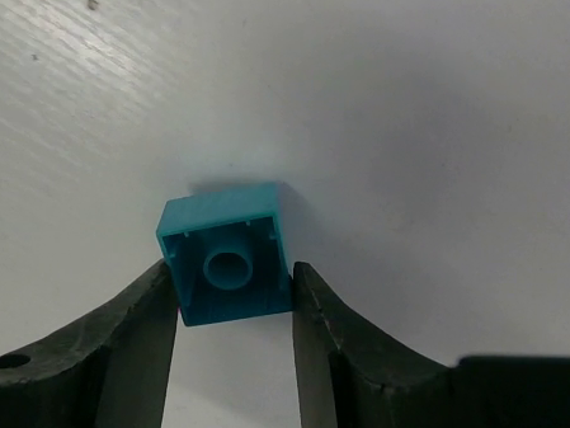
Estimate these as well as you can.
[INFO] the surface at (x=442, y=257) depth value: 15.6 cm
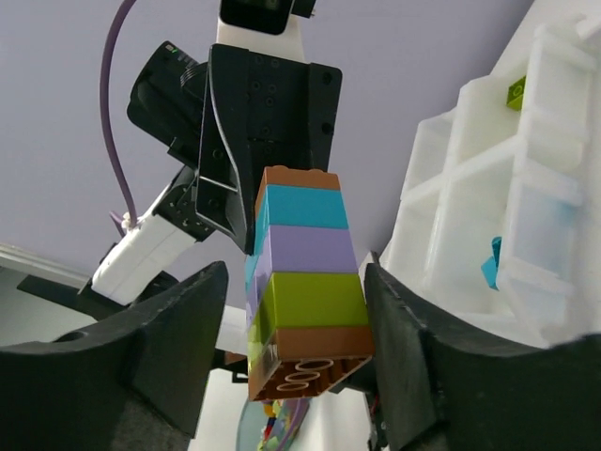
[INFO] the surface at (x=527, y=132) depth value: 34.1 cm
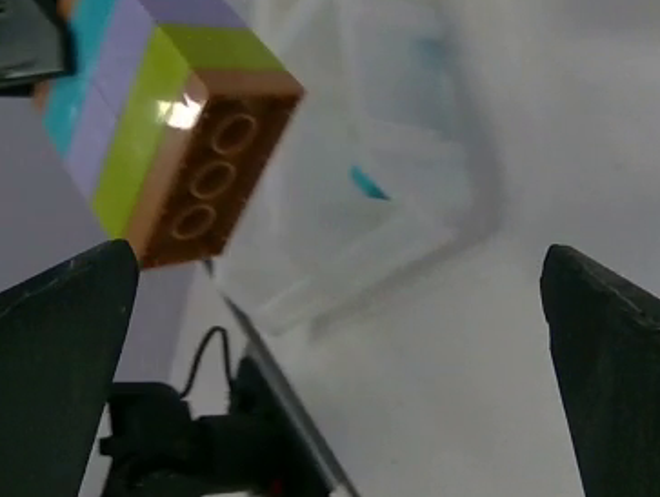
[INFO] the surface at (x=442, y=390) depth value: 43.5 cm
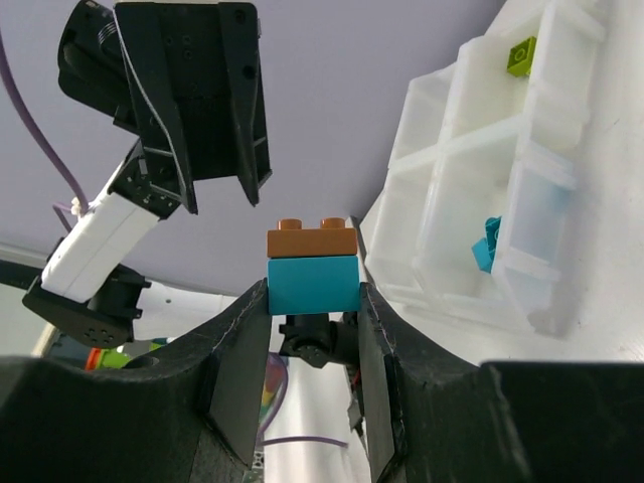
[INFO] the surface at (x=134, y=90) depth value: 21.4 cm
